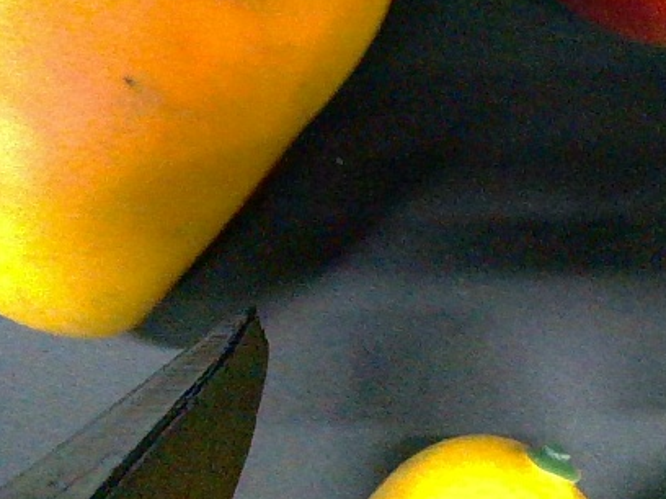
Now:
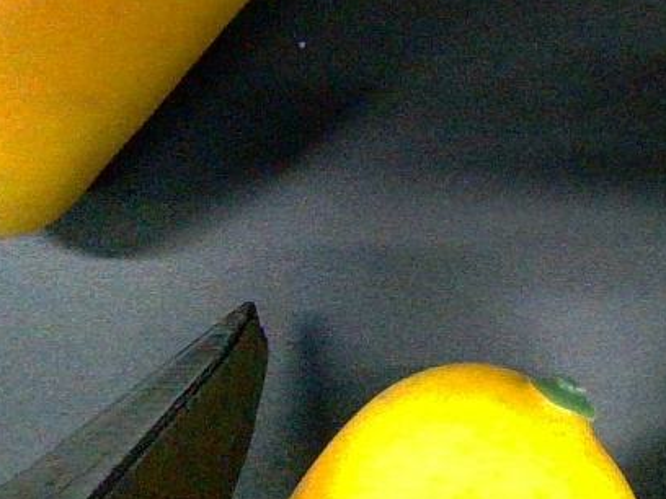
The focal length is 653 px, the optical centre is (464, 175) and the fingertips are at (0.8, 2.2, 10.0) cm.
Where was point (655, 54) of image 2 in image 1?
[642, 159]
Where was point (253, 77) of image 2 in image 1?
[297, 200]
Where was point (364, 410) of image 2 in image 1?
[391, 478]
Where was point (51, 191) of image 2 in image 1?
[143, 302]
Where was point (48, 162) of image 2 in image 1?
[141, 280]
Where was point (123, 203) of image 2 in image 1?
[191, 306]
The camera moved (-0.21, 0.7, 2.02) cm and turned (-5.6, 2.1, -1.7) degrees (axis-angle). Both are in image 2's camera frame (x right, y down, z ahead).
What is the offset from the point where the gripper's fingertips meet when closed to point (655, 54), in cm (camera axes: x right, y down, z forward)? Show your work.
Same point in image 1: (642, 159)
Lens distortion: small
With the camera's turn undone = (642, 159) rotated by (5.6, -2.1, 1.7) degrees = (619, 100)
Disparity in y = 100 - 54 = 46 px
Pixels from centre = 100 - 175 = -75 px
Depth = (focal length * move down - pixels from centre * move ahead) / disparity = (653 * 0.7 - (-75) * 2.02) / 46 = (457.1 - (-151.5)) / 46 = 608.6 / 46 = 13.2 cm
Right of the camera = (x - centre x) * depth / focal length = (655 - 464) * 13.2 / 653 = 3.9 cm
Down from the camera = (y - centre y) * depth / focal length = (54 - 175) * 13.2 / 653 = -2.4 cm
From the fingertips = (right, down, depth) - fingertips = (3.9, -2.4, 13.2) - (0.8, 2.2, 10.0) = (3.1, -4.6, 3.2) cm
Between the fingers? no
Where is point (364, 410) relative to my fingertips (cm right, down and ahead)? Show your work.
Same point in image 1: (391, 478)
Lens distortion: small
With the camera's turn undone = (391, 478) rotated by (5.6, -2.1, 1.7) degrees = (362, 402)
Disparity in y = 402 - 410 = -8 px, too small to triangulate
Depth ≈ 9.2 cm
Right of the camera = (x - centre x) * depth / focal length = (364 - 464) * 9.2 / 653 = -1.4 cm
Down from the camera = (y - centre y) * depth / focal length = (410 - 175) * 9.2 / 653 = 3.3 cm
From the fingertips = (right, down, depth) - fingertips = (-1.4, 3.3, 9.2) - (0.8, 2.2, 10.0) = (-2.2, 1.1, -0.8) cm
Between the fingers? maybe
